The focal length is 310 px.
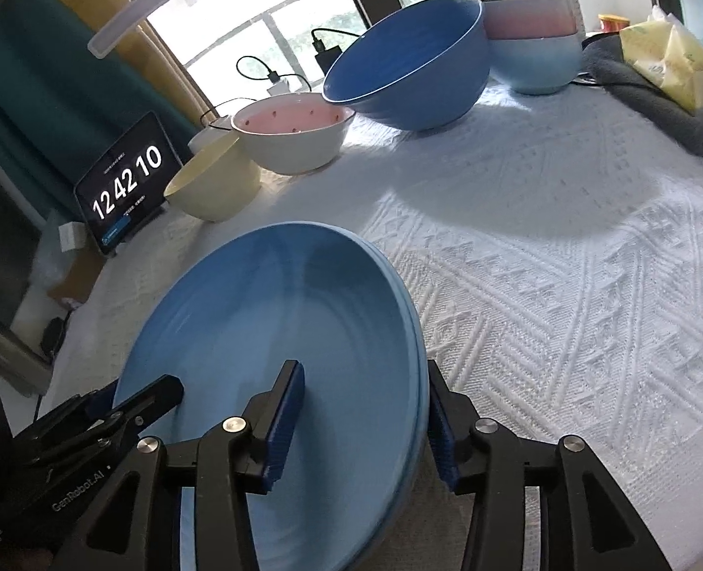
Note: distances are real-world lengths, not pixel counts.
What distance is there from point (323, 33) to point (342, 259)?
2.014 metres

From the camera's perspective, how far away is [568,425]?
0.275 feet

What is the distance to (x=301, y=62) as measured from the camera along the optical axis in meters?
1.537

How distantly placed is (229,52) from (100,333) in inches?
76.04

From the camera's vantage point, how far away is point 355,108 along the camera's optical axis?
20.8 cm

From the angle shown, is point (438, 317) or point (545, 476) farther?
point (438, 317)

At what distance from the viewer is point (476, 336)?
12.5 cm

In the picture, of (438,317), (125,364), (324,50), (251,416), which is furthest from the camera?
(324,50)

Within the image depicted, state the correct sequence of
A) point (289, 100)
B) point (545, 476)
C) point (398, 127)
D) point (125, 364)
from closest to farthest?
point (545, 476)
point (125, 364)
point (398, 127)
point (289, 100)

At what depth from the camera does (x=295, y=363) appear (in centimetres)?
11.6

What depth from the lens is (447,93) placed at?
17.9cm

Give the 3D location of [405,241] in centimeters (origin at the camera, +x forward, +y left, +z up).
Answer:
(17.7, -3.2, 2.6)

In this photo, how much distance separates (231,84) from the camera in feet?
5.205

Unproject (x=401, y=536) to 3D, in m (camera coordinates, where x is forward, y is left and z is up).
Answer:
(0.086, -0.019, -0.096)

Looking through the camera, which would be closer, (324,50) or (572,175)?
(572,175)

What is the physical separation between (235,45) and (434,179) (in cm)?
200.7

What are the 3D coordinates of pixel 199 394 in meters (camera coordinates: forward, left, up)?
(0.155, 0.090, -0.064)

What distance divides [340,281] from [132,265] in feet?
1.348

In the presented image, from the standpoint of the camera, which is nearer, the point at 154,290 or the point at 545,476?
the point at 545,476

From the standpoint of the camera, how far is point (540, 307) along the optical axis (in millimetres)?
117

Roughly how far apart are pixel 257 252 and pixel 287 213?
0.092 m

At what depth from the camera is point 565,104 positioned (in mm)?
191

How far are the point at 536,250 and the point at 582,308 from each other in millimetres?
40
